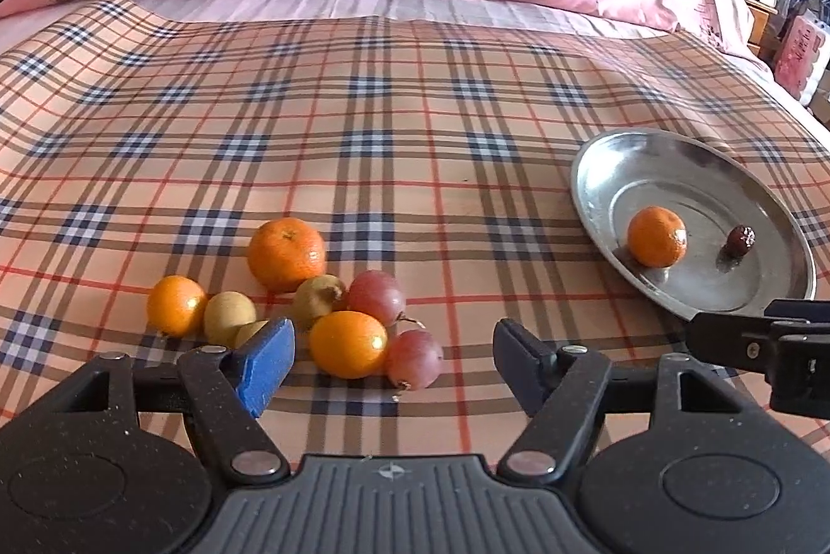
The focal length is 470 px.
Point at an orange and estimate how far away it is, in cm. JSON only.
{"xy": [346, 342], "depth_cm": 20.2}
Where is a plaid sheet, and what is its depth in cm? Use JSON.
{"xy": [126, 148], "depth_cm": 34.7}
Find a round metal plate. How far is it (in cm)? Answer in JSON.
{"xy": [623, 171], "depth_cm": 34.3}
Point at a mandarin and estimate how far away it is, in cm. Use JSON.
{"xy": [655, 236], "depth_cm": 26.5}
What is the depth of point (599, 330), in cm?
23.8
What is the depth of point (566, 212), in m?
0.32
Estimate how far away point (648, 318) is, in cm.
24.6
